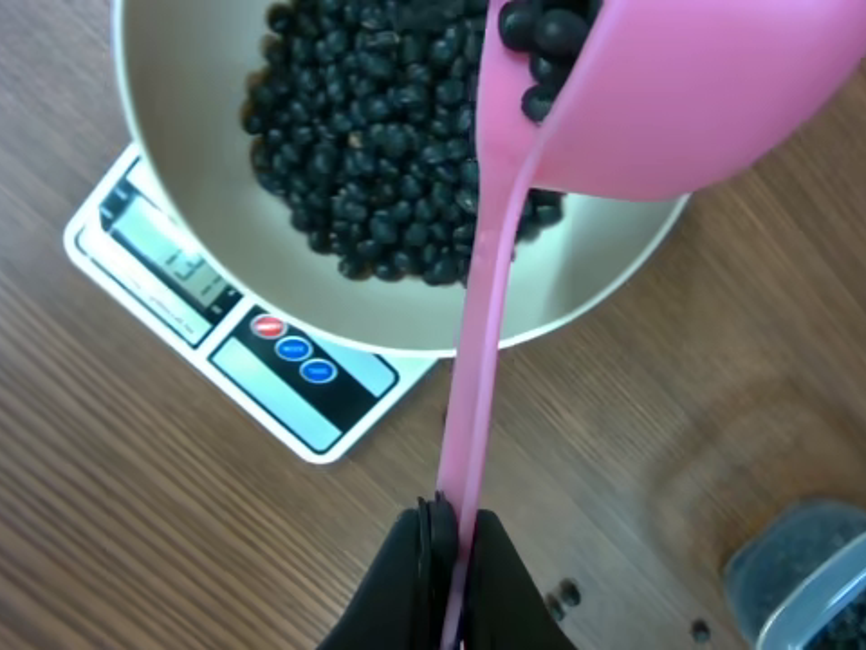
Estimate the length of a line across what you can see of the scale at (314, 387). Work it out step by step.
Physical size ≈ 15.2 cm
Opposite edges: (83, 206), (379, 417)
Apparent size = √((379 − 83)² + (417 − 206)²) = 364 px
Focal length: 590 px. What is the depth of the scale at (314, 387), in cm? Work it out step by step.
Distance = focal length × physical size / apparent size = 590 × 15.2 / 364 = 24.6 cm
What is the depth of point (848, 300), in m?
0.287
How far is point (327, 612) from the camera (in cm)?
29.8
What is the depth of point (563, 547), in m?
0.300
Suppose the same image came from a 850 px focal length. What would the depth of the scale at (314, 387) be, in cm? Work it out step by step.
Distance = focal length × physical size / apparent size = 850 × 15.2 / 364 = 35.5 cm
